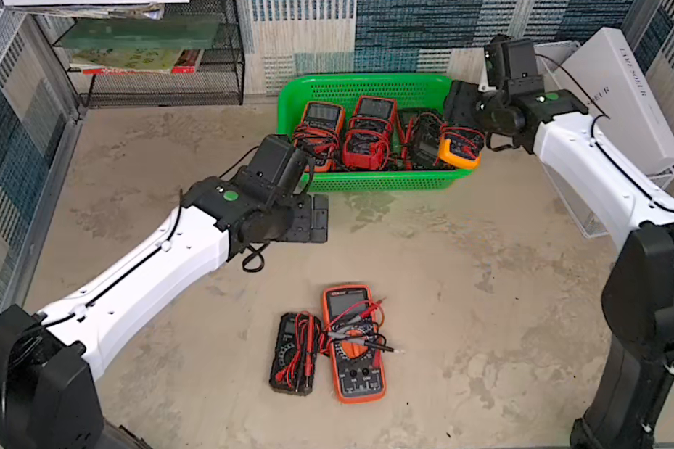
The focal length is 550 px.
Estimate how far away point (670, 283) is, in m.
0.501
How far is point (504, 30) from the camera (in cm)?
115.3
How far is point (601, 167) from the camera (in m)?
0.581
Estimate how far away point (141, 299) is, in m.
0.478
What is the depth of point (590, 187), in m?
0.585
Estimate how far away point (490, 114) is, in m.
0.774
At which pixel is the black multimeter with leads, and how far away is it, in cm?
(299, 335), 85.5 cm
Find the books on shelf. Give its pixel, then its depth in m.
(93, 44), 0.942 m
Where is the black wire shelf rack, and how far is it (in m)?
(191, 54), 1.061 m
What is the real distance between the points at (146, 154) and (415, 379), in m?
0.689
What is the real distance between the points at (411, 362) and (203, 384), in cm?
32.5
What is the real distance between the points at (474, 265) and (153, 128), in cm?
71.0
